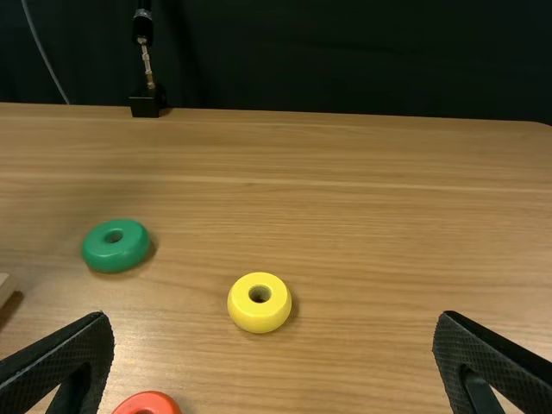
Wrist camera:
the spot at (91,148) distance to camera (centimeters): 47.7
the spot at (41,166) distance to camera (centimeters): 43.8
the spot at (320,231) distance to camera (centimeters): 34.3
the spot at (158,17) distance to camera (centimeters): 62.2
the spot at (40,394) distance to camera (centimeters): 6.8
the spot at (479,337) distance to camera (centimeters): 7.4
